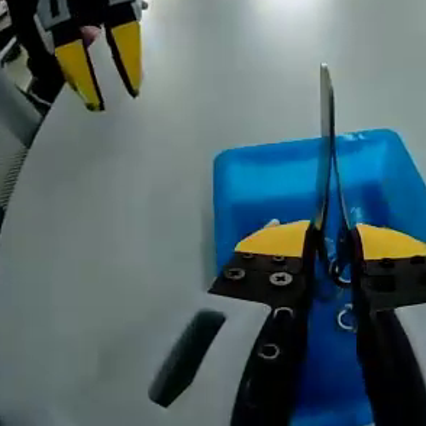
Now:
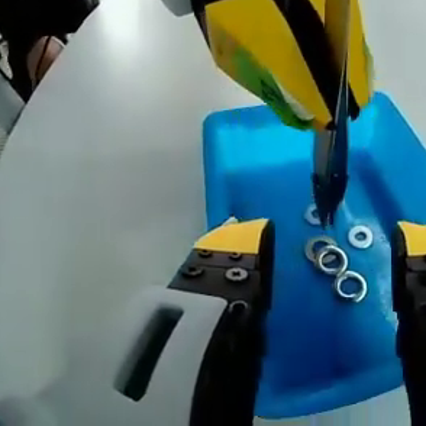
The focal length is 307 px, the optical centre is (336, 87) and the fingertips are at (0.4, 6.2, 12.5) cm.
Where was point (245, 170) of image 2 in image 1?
[254, 201]
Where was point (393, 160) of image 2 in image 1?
[397, 192]
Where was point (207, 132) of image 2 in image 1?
[218, 168]
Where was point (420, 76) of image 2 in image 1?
out of view
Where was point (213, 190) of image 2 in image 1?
[222, 220]
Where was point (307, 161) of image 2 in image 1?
[313, 193]
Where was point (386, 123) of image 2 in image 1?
[393, 157]
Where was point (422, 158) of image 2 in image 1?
[421, 191]
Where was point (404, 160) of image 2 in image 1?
[407, 192]
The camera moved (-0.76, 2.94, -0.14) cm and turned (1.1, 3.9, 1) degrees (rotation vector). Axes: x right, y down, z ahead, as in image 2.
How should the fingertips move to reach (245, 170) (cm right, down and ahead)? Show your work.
Same point in image 1: (254, 201)
Lens distortion: too large to triangulate
Estimated depth: about 20.0 cm
Right of the camera: about -6.2 cm
Down from the camera: about 5.7 cm
From the fingertips = (right, down, depth) - fingertips = (-6.2, 5.7, 20.0) - (0.4, 6.2, 12.5) = (-6.6, -0.5, 7.5) cm
Would closing now pinch that exact spot? no
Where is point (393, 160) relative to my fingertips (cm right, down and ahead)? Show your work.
Same point in image 1: (397, 192)
Lens distortion: too large to triangulate
Estimated depth: about 19.6 cm
Right of the camera: about 3.8 cm
Down from the camera: about 4.8 cm
From the fingertips = (right, down, depth) - fingertips = (3.8, 4.8, 19.6) - (0.4, 6.2, 12.5) = (3.4, -1.4, 7.1) cm
Would closing now pinch that exact spot? no
